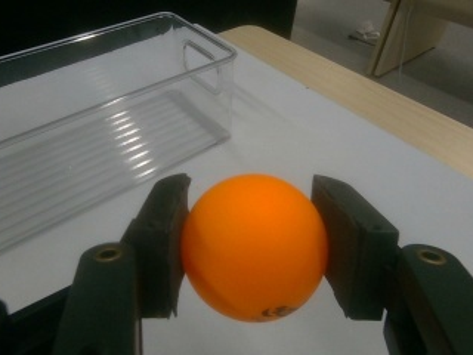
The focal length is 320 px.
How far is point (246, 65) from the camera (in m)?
0.352
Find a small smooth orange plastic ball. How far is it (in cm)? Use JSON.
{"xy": [253, 237], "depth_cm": 6.5}
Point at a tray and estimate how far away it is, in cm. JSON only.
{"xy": [46, 126], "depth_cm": 16.8}
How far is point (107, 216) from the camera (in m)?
0.217
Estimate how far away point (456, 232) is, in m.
0.207
